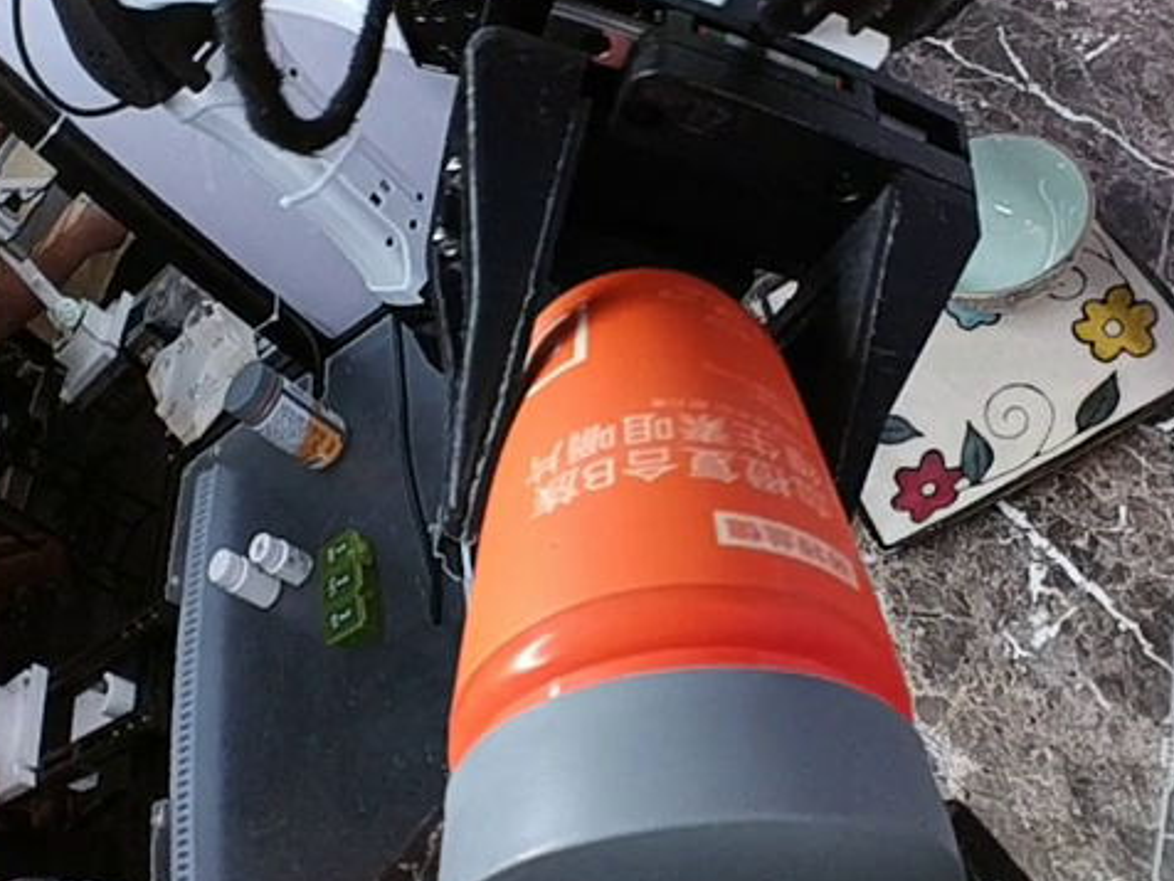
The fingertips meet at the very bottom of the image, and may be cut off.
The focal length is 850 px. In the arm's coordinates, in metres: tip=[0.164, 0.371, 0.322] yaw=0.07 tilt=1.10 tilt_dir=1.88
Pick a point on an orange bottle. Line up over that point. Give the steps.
Orange bottle: pixel (681, 699)
Spot straight below the gripper: (697, 848)
Offset right in the image ≈ 0.015 m
Offset up in the image ≈ 0.009 m
Image right, in the arm's axes = (cos(yaw), sin(yaw)) = (cos(0.07), sin(0.07)) = (0.998, 0.070)
Image up, in the arm's axes = (-sin(yaw), cos(yaw)) = (-0.070, 0.998)
Move = offset right × image right + offset up × image up = 0.015 × (0.998, 0.070) + 0.009 × (-0.070, 0.998) = (0.014, 0.010) m
Target = tip + move = (0.164, 0.371) + (0.014, 0.010) = (0.178, 0.381) m
Length of the move = √(0.014² + 0.010²) = 0.017 m
Already lined up (within 0.02 m)? 0.017 < 0.02, so yes
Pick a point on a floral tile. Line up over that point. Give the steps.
Floral tile: pixel (1009, 393)
Spot straight below the gripper: (697, 848)
Offset right in the image ≈ 0.047 m
Offset up in the image ≈ 0.249 m
Image right, in the arm's axes = (cos(yaw), sin(yaw)) = (cos(0.07), sin(0.07)) = (0.998, 0.070)
Image up, in the arm's axes = (-sin(yaw), cos(yaw)) = (-0.070, 0.998)
Move = offset right × image right + offset up × image up = 0.047 × (0.998, 0.070) + 0.249 × (-0.070, 0.998) = (0.029, 0.252) m
Target = tip + move = (0.164, 0.371) + (0.029, 0.252) = (0.193, 0.623) m
Length of the move = √(0.029² + 0.252²) = 0.254 m
Already lined up (within 0.02 m)? 0.254 ≥ 0.02, so no
